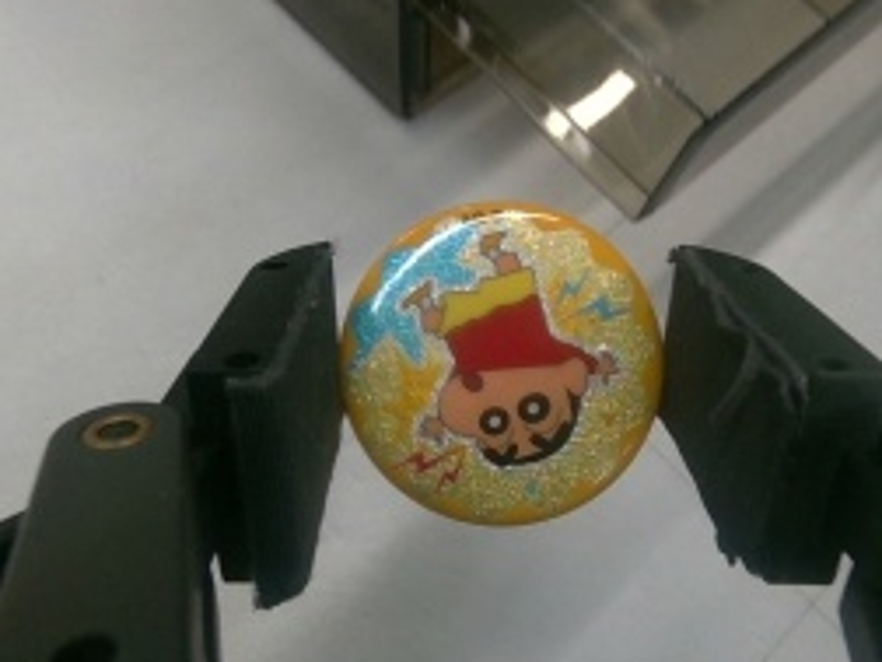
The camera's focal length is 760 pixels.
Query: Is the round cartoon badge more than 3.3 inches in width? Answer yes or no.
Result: No
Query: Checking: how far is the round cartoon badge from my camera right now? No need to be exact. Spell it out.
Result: Four inches
